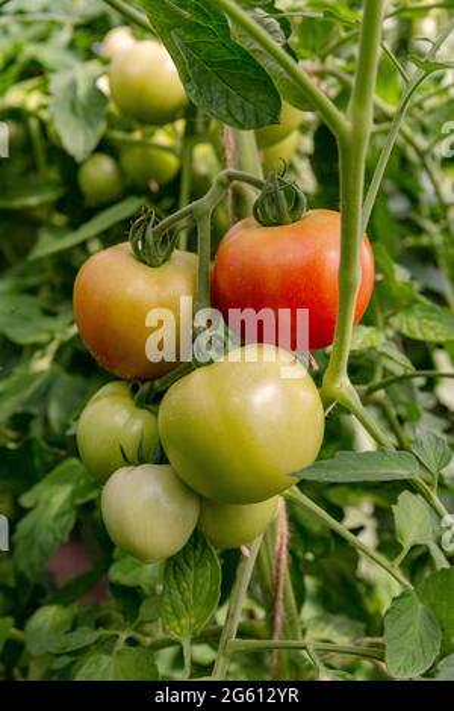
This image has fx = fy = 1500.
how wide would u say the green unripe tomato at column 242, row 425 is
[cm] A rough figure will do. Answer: Approximately 7 centimeters.
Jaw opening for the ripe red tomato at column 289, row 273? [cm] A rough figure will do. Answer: Probably around 7 centimeters.
